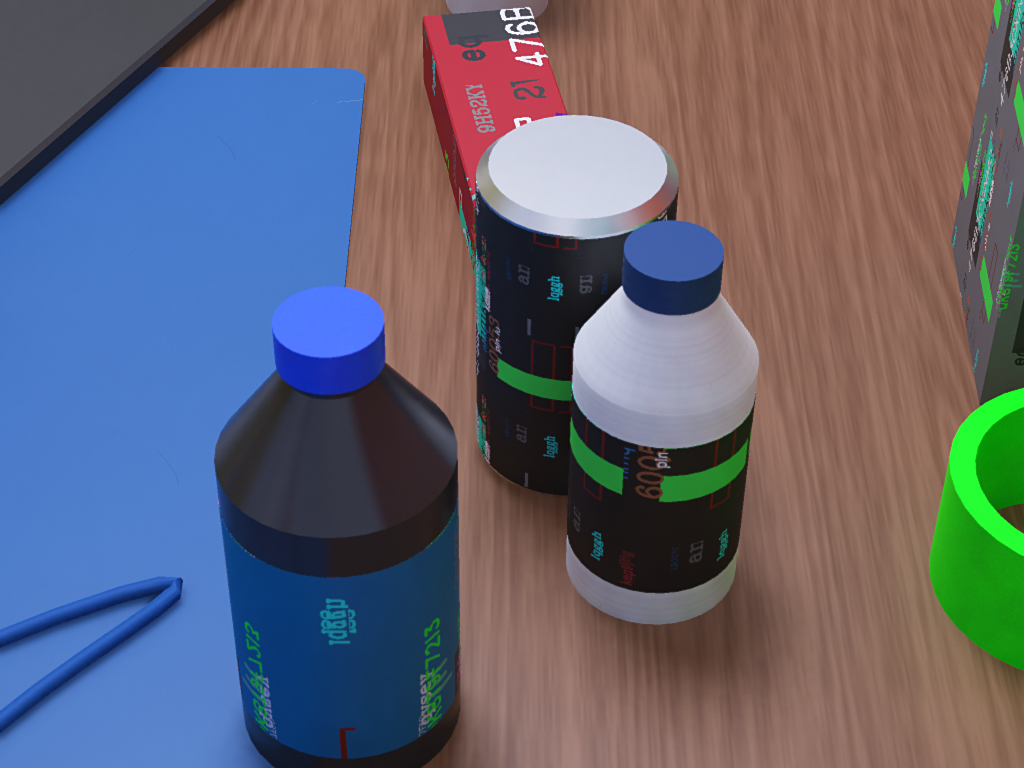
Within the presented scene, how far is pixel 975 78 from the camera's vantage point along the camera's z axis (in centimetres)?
94.1

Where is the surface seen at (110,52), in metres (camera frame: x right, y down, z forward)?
(-0.178, -0.147, 0.925)

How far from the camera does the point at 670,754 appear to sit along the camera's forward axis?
0.65 m

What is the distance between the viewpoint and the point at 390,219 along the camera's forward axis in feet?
2.81

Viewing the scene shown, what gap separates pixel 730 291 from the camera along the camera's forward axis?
32.40 inches

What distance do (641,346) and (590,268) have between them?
0.150 ft

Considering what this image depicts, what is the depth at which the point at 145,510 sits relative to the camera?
72.5 centimetres

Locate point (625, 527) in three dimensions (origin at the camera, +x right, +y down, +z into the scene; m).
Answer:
(0.036, 0.046, 0.663)

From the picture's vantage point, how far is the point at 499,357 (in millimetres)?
701

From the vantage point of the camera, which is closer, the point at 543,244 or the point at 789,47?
the point at 543,244

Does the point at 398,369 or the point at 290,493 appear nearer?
the point at 290,493

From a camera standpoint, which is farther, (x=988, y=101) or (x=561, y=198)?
(x=988, y=101)

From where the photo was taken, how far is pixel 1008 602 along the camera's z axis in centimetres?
66.3

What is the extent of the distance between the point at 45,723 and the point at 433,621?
13.8cm

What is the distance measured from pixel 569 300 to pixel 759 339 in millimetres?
151

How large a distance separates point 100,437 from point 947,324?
32.5 cm

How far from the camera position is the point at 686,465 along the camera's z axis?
64.3 centimetres
